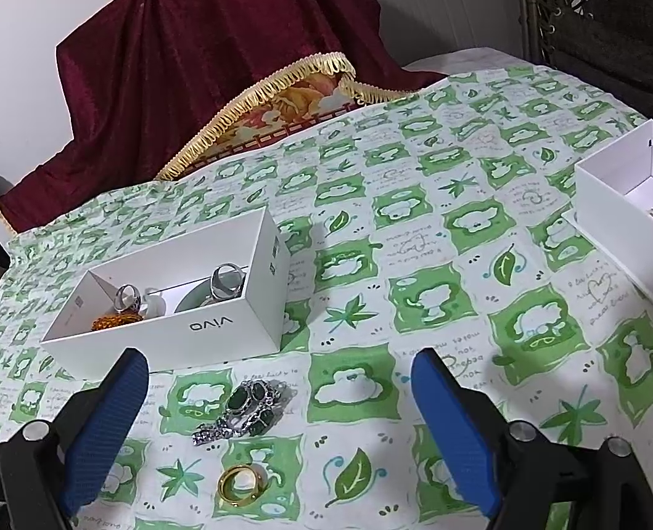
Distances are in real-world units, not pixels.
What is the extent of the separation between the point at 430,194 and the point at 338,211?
0.247 ft

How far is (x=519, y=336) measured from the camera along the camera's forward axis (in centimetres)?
16.5

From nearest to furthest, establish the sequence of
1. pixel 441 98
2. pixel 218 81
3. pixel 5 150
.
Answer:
pixel 441 98 → pixel 218 81 → pixel 5 150

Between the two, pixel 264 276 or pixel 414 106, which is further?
pixel 414 106

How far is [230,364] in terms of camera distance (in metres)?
0.218

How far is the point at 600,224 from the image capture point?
17.1 centimetres

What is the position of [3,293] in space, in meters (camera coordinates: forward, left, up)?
(0.470, 0.544, -0.055)

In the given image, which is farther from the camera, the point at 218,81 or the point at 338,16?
the point at 218,81

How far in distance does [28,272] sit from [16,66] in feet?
2.062

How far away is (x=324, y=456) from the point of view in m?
0.155

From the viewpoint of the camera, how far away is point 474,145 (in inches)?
12.21

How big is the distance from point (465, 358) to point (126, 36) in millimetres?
555

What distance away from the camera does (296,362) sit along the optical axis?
20.4 cm

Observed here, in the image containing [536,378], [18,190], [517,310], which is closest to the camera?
[536,378]

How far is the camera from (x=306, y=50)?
438 millimetres

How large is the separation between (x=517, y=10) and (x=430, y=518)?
0.912 meters

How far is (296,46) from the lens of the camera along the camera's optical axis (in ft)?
1.419

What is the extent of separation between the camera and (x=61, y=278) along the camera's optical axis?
0.415 metres

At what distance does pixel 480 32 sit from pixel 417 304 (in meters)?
0.753

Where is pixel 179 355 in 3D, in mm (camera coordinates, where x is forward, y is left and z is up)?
(218, 90, -57)

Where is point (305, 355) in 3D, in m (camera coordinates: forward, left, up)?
(0.205, 0.011, -0.050)

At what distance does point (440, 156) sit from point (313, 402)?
242 mm

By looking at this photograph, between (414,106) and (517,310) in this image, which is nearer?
(517,310)
